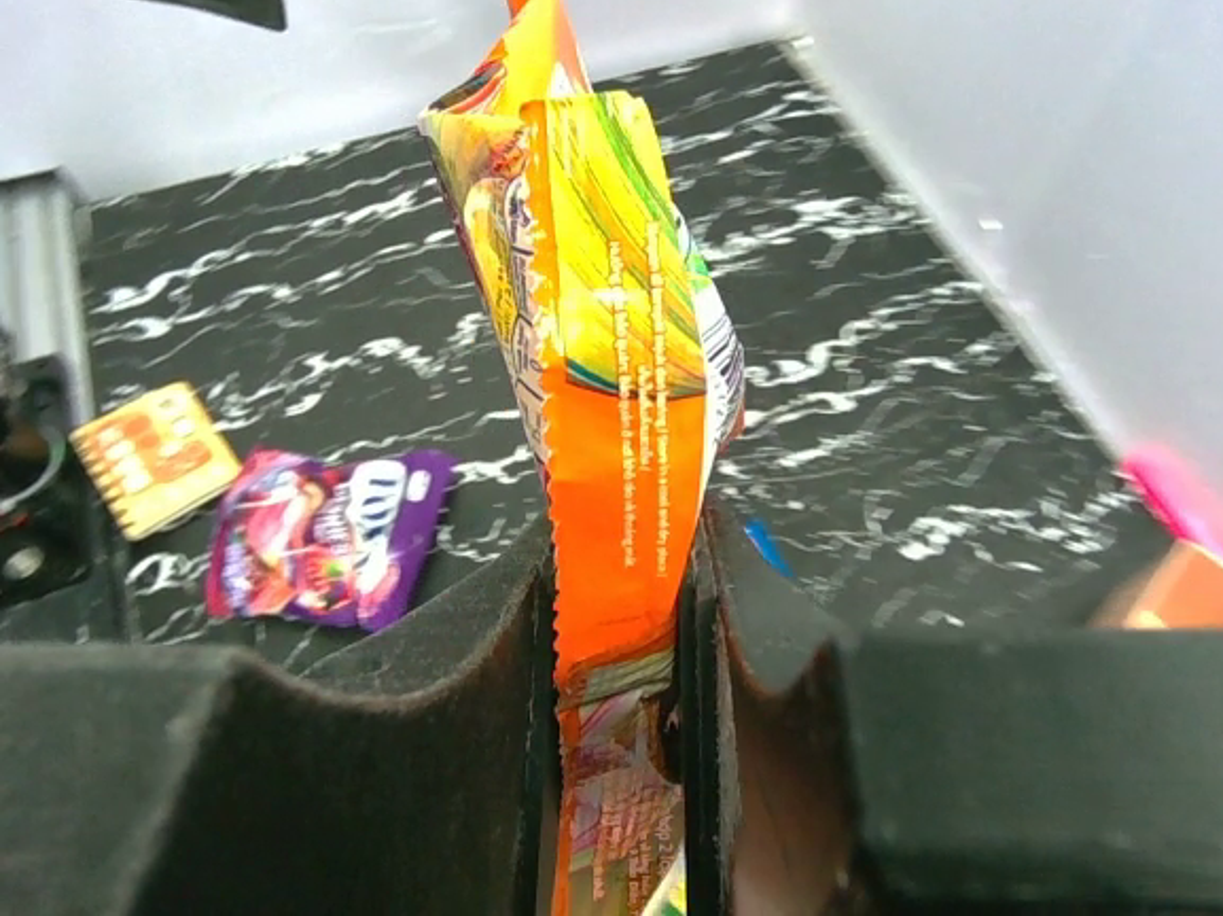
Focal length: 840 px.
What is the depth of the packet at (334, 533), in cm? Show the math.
Real size ≈ 14.0 cm
Edges: (218, 523), (431, 543)
Apparent size = √((431 - 218)² + (543 - 523)²) = 214 px
Distance = focal length · real size / apparent size = 840 · 14.0 / 214 = 55.0 cm
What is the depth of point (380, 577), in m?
0.523
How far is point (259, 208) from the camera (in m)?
0.736
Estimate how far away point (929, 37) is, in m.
0.735
